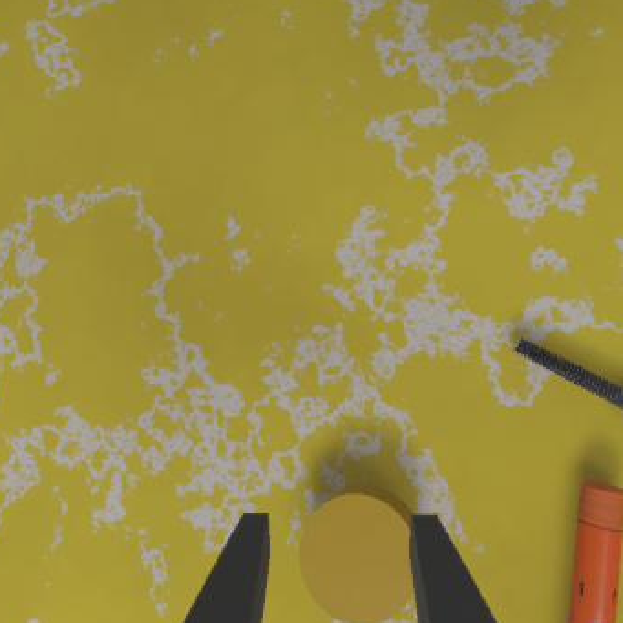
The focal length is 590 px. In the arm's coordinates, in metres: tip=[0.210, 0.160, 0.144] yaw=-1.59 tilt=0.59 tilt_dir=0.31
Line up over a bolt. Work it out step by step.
Bolt: at (598, 386)
Where the gripper would land: (394, 464)
Error right in the picture: about 0.080 m
Error up in the picture: about 0.033 m
Picture right, in the arm's axes = (cos(yaw), sin(yaw)) = (cos(-1.59), sin(-1.59)) = (-0.019, -1.000)
Picture up, in the arm's axes = (-sin(yaw), cos(yaw)) = (1.000, -0.019)
Move = error right * picture right + error up * picture up = 0.080 * (-0.019, -1.000) + 0.033 * (1.000, -0.019) = (0.031, -0.081) m
Target = tip + move = (0.210, 0.160) + (0.031, -0.081) = (0.241, 0.079) m
Length of the move = sqrt(0.031^2 + (-0.081)^2) = 0.087 m
Lined up before moving (within 0.02 m)? 0.087 >= 0.02, so no
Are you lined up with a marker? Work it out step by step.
Marker: at (594, 587)
Where the gripper would land: (394, 464)
Error right in the picture: about 0.072 m
Error up in the picture: about -0.037 m
Picture right, in the arm's axes = (cos(yaw), sin(yaw)) = (cos(-1.59), sin(-1.59)) = (-0.019, -1.000)
Picture up, in the arm's axes = (-sin(yaw), cos(yaw)) = (1.000, -0.019)
Move = error right * picture right + error up * picture up = 0.072 * (-0.019, -1.000) + (-0.037) * (1.000, -0.019) = (-0.038, -0.071) m
Target = tip + move = (0.210, 0.160) + (-0.038, -0.071) = (0.172, 0.089) m
Length of the move = sqrt((-0.038)^2 + (-0.071)^2) = 0.081 m
Lined up (within 0.02 m)? 0.081 >= 0.02, so no
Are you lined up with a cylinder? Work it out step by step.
Cylinder: at (359, 556)
Where the gripper would land: (394, 464)
Error right in the picture: about -0.011 m
Error up in the picture: about -0.030 m
Picture right, in the arm's axes = (cos(yaw), sin(yaw)) = (cos(-1.59), sin(-1.59)) = (-0.019, -1.000)
Picture up, in the arm's axes = (-sin(yaw), cos(yaw)) = (1.000, -0.019)
Move = error right * picture right + error up * picture up = -0.011 * (-0.019, -1.000) + (-0.030) * (1.000, -0.019) = (-0.030, 0.012) m
Target = tip + move = (0.210, 0.160) + (-0.030, 0.012) = (0.180, 0.172) m
Length of the move = sqrt((-0.030)^2 + 0.012^2) = 0.032 m
Lined up (within 0.02 m)? 0.032 >= 0.02, so no
